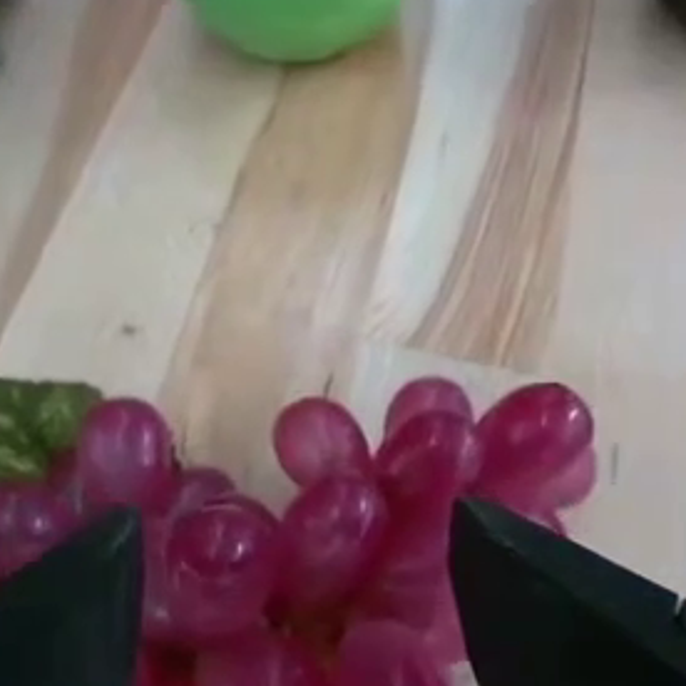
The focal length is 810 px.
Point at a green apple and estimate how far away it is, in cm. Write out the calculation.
Position in the image: (294, 13)
Endpoints: (195, 13), (398, 13)
Span in the image = 398 - 195 = 203 px
Real span ~ 5.6 cm
Distance = focal length * real span / span in the image = 810 * 5.6 / 203 = 22.3 cm
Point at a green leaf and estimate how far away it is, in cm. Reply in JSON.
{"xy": [1, 428], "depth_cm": 14.3}
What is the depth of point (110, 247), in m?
0.21
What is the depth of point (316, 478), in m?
0.14
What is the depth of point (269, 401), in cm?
18.7
